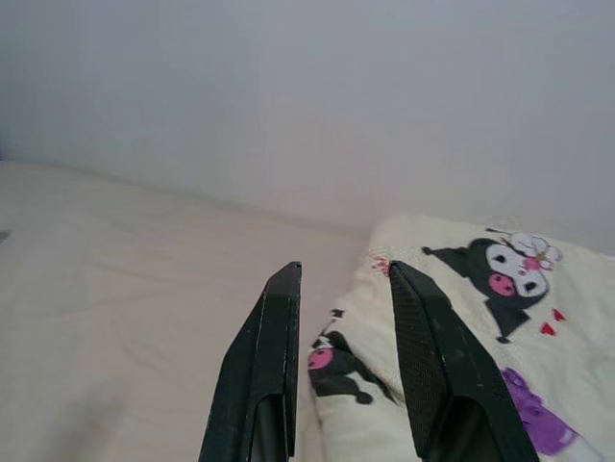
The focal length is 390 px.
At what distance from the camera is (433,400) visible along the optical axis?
74mm

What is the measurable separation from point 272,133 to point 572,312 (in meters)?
0.650

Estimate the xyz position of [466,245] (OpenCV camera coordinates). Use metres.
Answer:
(0.289, 0.038, 0.720)

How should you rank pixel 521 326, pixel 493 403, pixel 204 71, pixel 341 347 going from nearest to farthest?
pixel 493 403 < pixel 341 347 < pixel 521 326 < pixel 204 71

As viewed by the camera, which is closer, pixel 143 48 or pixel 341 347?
pixel 341 347

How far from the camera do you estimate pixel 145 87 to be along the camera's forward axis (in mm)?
904

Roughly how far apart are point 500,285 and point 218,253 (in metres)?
0.537

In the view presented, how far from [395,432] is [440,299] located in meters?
0.356

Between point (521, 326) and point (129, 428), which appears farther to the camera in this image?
point (521, 326)

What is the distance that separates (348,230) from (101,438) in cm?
60.5

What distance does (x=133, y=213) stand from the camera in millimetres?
920

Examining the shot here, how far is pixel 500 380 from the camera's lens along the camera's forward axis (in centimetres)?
7.0

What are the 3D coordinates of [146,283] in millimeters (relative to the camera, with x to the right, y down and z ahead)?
(-319, 114, 759)

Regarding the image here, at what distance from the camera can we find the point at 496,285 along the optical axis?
656 millimetres

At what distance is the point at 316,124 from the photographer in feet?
2.710

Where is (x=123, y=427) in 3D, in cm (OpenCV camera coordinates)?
(-23.2, 25.2, 48.2)

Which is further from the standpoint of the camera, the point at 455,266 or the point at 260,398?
the point at 455,266

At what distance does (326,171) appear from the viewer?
2.825 feet

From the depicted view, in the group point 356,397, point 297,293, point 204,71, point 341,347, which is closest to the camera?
point 297,293

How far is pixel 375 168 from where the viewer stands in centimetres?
82.6

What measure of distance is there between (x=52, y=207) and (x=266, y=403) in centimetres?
105.9

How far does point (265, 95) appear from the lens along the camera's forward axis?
32.73 inches
